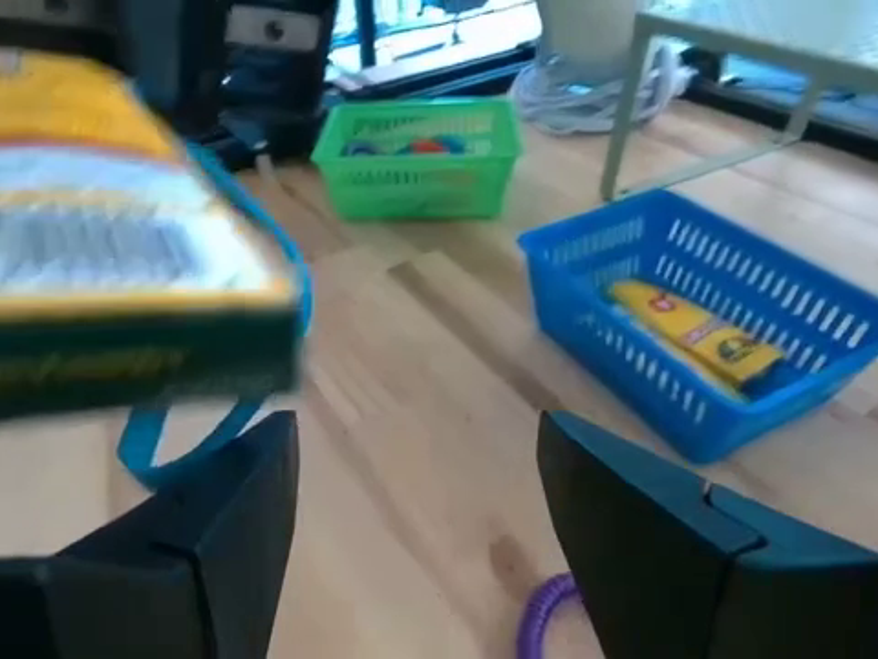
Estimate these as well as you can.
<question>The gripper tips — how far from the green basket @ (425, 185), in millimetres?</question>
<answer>360 millimetres</answer>
